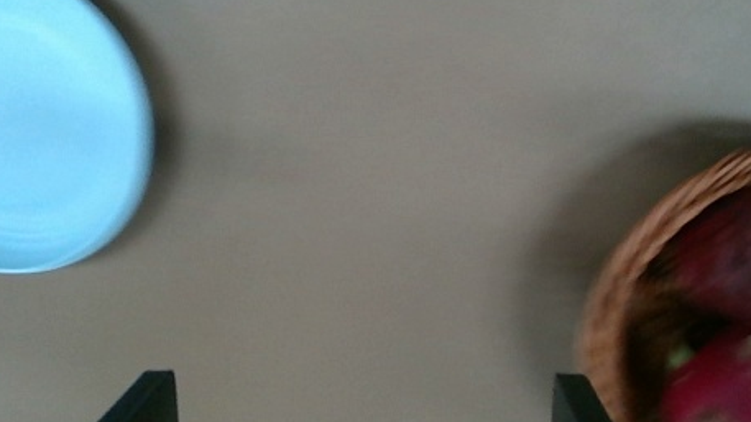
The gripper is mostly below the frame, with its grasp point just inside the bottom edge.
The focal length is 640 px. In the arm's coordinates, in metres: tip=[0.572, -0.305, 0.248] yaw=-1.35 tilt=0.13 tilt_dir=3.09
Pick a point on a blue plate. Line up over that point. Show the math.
Blue plate: at (13, 130)
Going straight down, the gripper lands at: (401, 184)
Offset right in the image ≈ -0.248 m
Offset up in the image ≈ 0.039 m
Image right, in the arm's axes = (cos(yaw), sin(yaw)) = (cos(-1.35), sin(-1.35)) = (0.219, -0.976)
Image up, in the arm's axes = (-sin(yaw), cos(yaw)) = (0.976, 0.219)
Move = offset right · image right + offset up · image up = -0.248 · (0.219, -0.976) + 0.039 · (0.976, 0.219) = (-0.016, 0.251) m
Target = tip + move = (0.572, -0.305) + (-0.016, 0.251) = (0.556, -0.054) m
Length of the move = √((-0.016)² + 0.251²) = 0.252 m
Lined up to begin with (within 0.02 m)? 0.252 ≥ 0.02, so no
